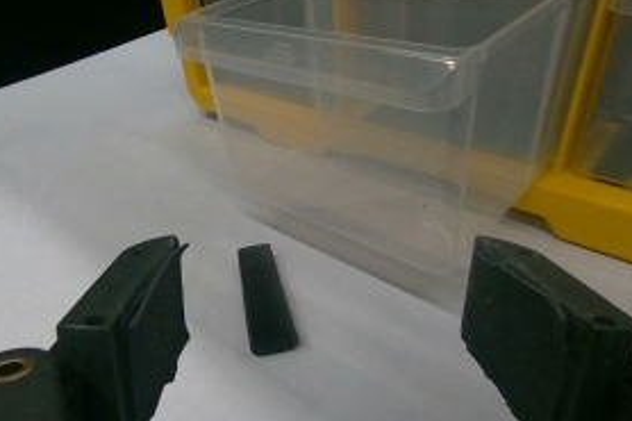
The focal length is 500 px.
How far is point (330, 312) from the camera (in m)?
0.20
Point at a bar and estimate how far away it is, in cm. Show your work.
Location: (267, 296)
Endpoints: (244, 303), (285, 296)
Span in pixels = √((285 − 244)² + (303 − 296)²) = 42 px
Real span ≈ 1.6 cm
Distance = focal length × real span ÷ span in pixels = 500 × 1.6 ÷ 42 = 19.0 cm
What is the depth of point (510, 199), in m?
0.20
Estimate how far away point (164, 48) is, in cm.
52.7
